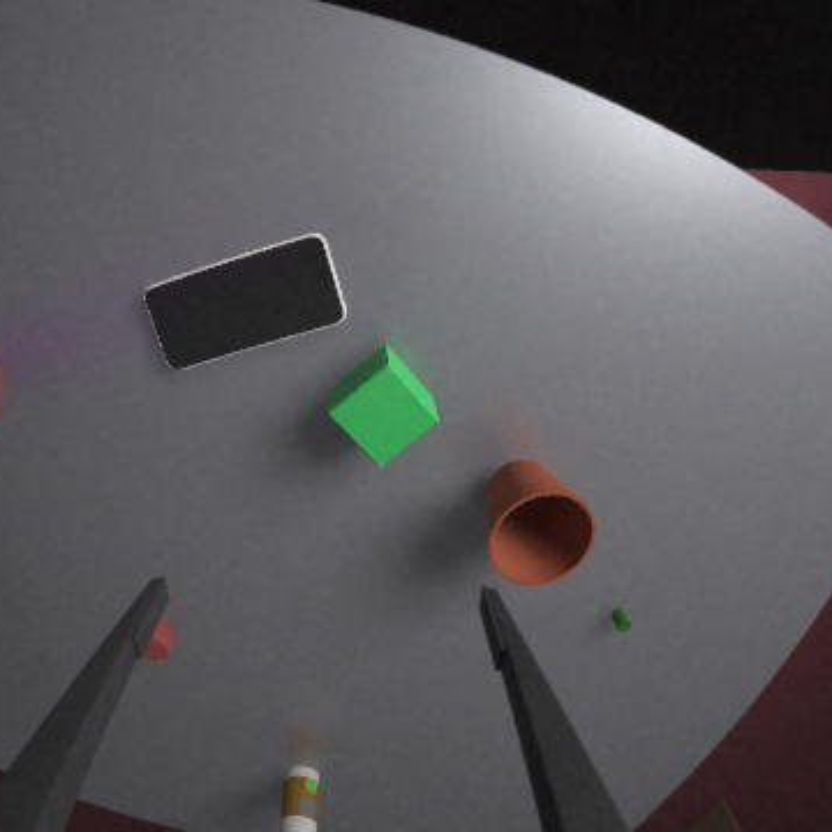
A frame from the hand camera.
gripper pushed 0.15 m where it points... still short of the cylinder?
Yep
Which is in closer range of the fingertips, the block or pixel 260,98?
The block sits closer.
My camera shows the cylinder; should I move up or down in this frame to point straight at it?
That's a move down.
